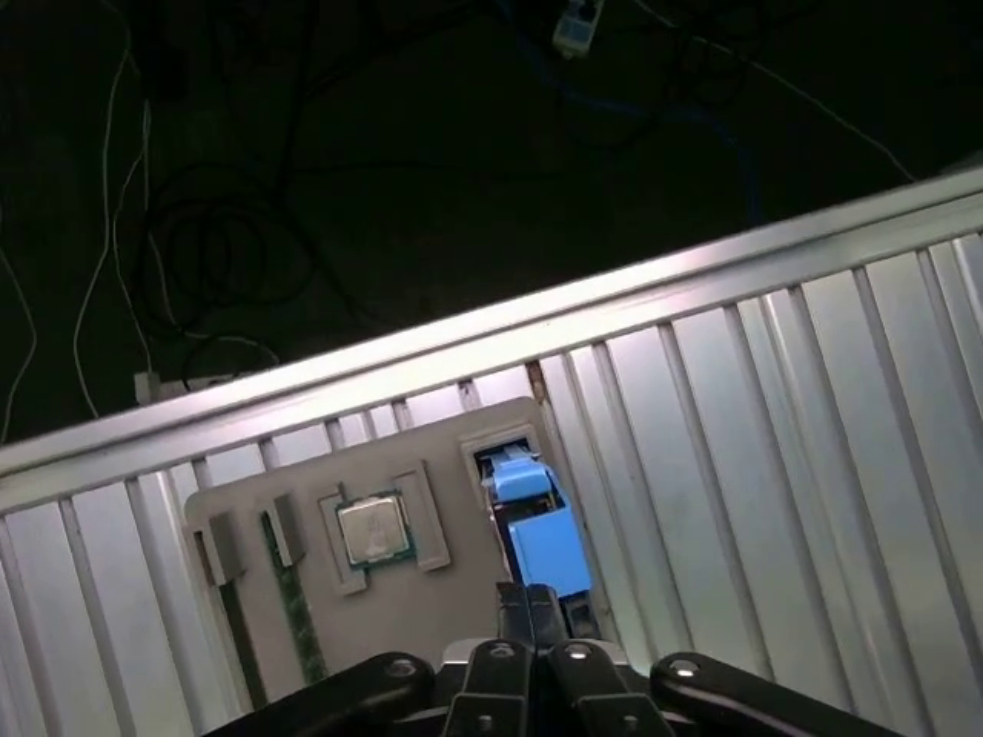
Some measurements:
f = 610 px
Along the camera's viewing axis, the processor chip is 0.324 m out.
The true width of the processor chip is 0.033 m.
